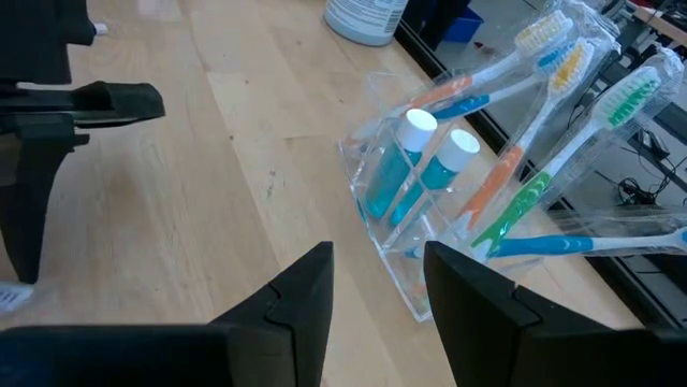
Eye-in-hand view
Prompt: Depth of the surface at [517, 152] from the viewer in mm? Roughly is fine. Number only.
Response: 210

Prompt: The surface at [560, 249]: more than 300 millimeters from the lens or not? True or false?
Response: false

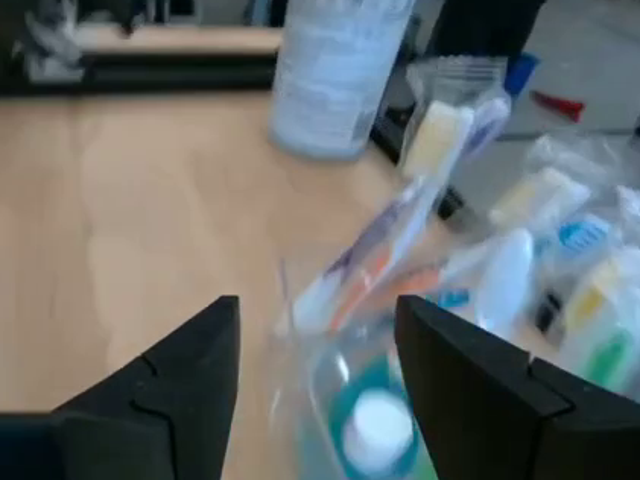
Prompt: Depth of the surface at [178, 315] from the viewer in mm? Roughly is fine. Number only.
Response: 309

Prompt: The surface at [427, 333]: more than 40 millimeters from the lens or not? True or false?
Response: true

